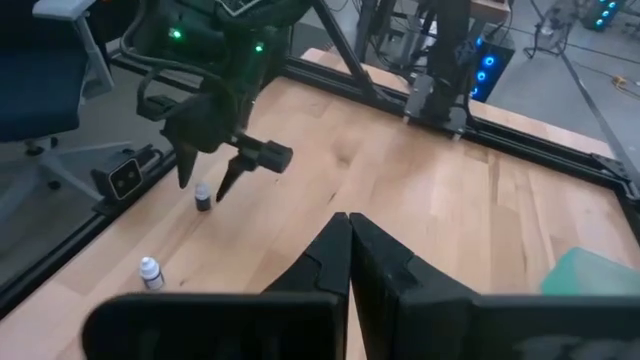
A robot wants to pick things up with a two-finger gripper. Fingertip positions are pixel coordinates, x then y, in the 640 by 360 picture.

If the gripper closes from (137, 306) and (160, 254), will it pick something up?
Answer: Yes

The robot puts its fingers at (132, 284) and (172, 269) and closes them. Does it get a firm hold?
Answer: Yes

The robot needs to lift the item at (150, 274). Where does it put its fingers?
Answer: [[127, 275], [179, 281]]

